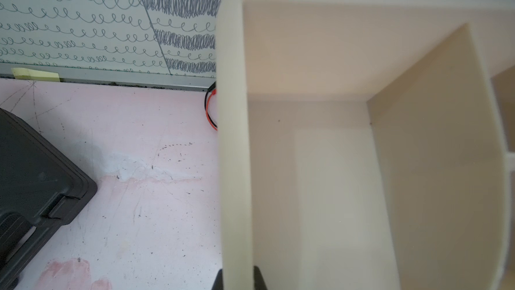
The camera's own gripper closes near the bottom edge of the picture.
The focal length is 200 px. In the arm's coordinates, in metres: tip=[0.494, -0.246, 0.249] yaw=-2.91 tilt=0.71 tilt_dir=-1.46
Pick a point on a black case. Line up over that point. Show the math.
Black case: pixel (27, 187)
Spot straight below the gripper: (239, 280)
Gap right in the image ≈ -0.257 m
Gap up in the image ≈ 0.065 m
Image right, in the arm's axes = (cos(yaw), sin(yaw)) = (cos(-2.91), sin(-2.91)) = (-0.973, -0.230)
Image up, in the arm's axes = (-sin(yaw), cos(yaw)) = (0.230, -0.973)
Move = gap right · image right + gap up · image up = -0.257 · (-0.973, -0.230) + 0.065 · (0.230, -0.973) = (0.265, -0.004) m
Goal = tip + move = (0.494, -0.246) + (0.265, -0.004) = (0.759, -0.250) m
Distance to move = √(0.265² + (-0.004)²) = 0.265 m
Lined up before the move (within 0.02 m)? 0.265 ≥ 0.02, so no
